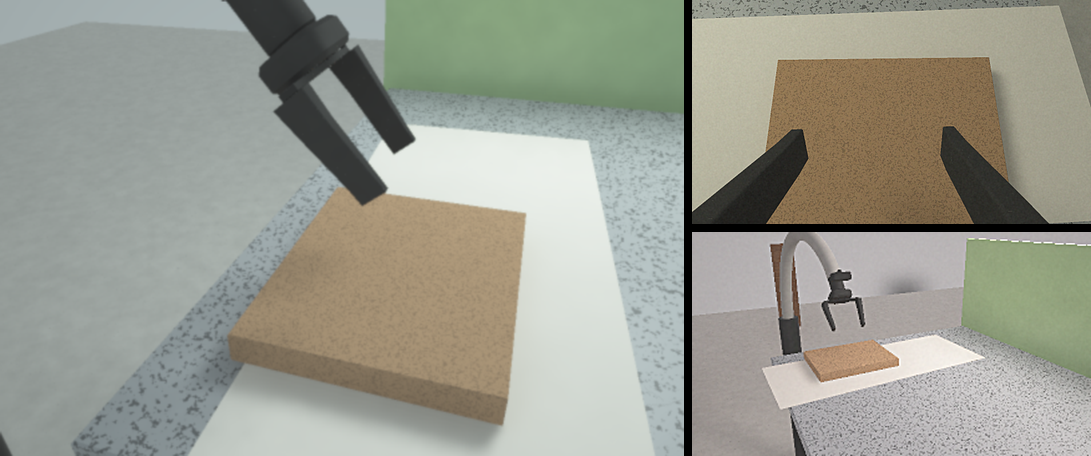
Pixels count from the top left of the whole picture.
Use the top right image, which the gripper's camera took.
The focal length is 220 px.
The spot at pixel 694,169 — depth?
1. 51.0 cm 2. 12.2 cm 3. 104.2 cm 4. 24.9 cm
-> 4.
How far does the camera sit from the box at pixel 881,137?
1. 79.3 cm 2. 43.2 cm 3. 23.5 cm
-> 3.
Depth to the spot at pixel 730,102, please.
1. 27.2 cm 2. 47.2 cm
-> 1.
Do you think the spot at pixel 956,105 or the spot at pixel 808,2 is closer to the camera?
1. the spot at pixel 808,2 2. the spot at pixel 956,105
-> 2.
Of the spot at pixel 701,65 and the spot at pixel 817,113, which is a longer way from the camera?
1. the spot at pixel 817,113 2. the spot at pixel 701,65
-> 2.
